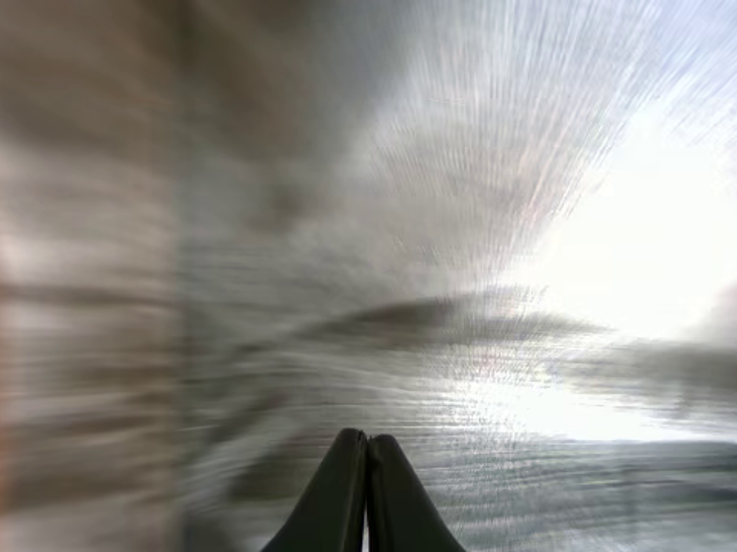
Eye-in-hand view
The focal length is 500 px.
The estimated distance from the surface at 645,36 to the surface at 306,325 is 10.4 cm.
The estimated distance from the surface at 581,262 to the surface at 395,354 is 5.8 cm.
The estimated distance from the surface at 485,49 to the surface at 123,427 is 15.1 cm.
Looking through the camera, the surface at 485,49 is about 10.0 cm away.
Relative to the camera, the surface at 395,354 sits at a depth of 14.7 cm.
